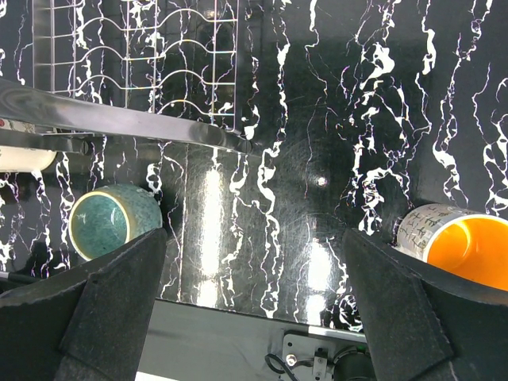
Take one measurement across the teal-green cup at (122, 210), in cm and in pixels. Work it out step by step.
True size ~ 11.3 cm
Opposite edges: (69, 236), (151, 196)
Apparent size = sqrt((151 - 69)**2 + (236 - 196)**2) = 91 px
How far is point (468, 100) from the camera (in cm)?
36.1
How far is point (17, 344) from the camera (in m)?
0.058
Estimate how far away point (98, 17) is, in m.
0.465
